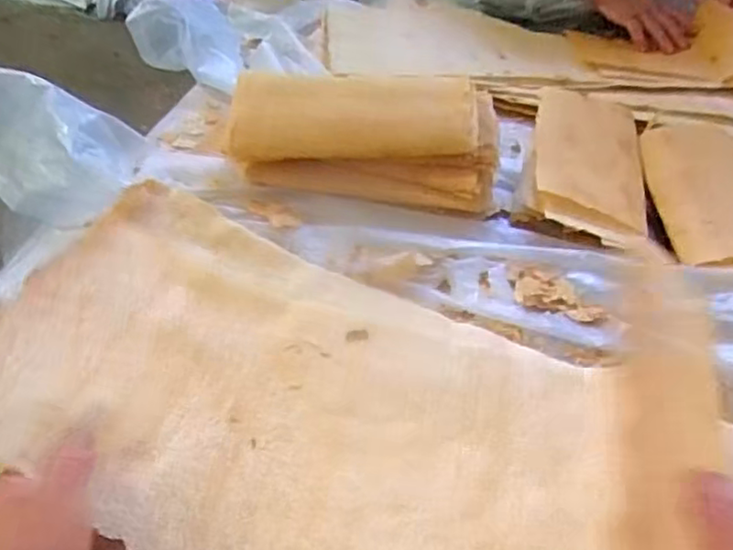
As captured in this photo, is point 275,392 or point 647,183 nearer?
point 275,392

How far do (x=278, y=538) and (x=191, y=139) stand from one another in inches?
21.32

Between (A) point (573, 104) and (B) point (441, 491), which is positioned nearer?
(B) point (441, 491)

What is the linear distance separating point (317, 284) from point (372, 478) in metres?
0.207

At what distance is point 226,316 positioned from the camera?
553mm

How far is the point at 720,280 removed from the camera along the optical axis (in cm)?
60.4

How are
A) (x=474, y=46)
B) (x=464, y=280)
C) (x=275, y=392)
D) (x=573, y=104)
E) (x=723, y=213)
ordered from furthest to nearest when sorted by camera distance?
1. (x=474, y=46)
2. (x=573, y=104)
3. (x=723, y=213)
4. (x=464, y=280)
5. (x=275, y=392)

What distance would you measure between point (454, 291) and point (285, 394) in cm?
19.6

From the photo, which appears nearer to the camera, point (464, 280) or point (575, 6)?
point (464, 280)

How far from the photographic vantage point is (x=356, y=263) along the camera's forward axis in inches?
24.80

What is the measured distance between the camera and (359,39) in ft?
3.414

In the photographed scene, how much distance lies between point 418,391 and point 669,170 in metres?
0.445

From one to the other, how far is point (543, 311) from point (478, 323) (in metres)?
0.063

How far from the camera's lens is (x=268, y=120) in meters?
0.687

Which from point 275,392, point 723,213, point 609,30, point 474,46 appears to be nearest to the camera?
point 275,392

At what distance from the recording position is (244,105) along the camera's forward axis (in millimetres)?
686

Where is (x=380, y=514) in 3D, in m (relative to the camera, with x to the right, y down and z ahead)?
(0.009, 0.165, 0.442)

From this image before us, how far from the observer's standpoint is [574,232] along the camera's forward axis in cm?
66.3

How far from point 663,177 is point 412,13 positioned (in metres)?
0.565

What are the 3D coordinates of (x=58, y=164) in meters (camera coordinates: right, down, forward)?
(-0.317, -0.114, 0.641)

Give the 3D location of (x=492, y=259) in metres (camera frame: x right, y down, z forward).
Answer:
(0.124, -0.015, 0.643)

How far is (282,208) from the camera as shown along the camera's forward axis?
67.7 cm

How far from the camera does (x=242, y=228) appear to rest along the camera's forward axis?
2.095 feet
